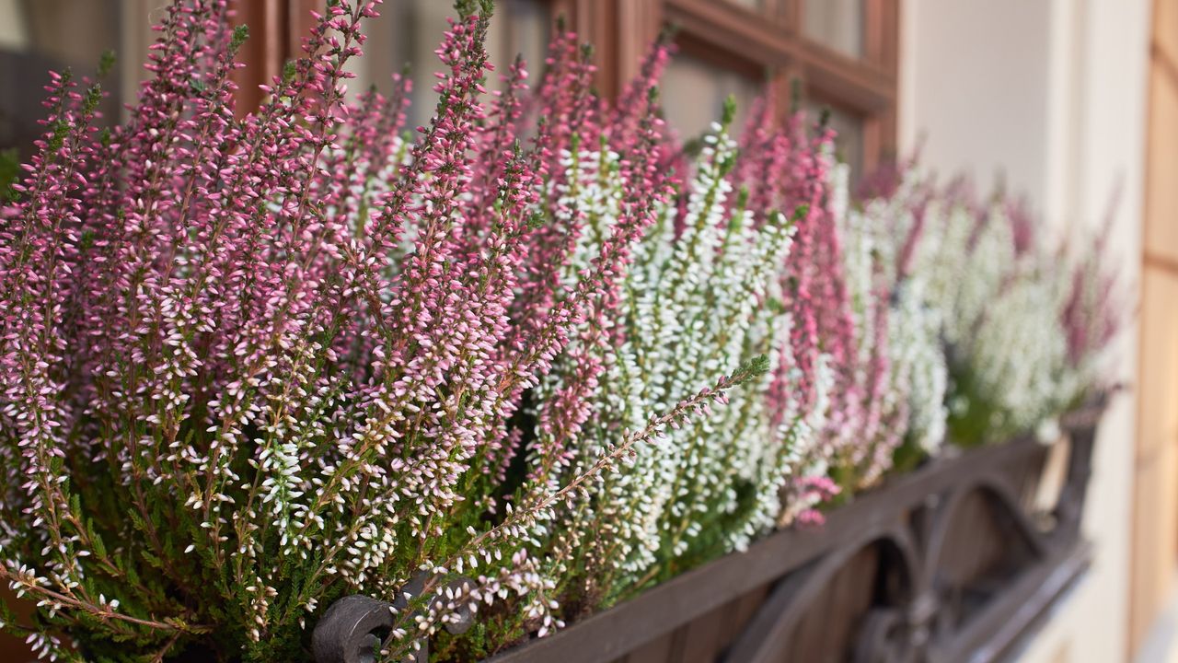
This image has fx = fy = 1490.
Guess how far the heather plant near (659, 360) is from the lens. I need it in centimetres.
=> Looks like 74.4 cm.
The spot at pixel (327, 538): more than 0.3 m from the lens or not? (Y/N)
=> Y
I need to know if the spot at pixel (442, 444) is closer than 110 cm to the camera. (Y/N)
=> Y
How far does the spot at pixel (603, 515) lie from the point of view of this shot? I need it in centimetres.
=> Its depth is about 70.2 cm.
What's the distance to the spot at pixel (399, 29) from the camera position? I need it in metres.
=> I'd say 1.000 m.
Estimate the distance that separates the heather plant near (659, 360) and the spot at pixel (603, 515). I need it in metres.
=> My estimate is 0.088 m.
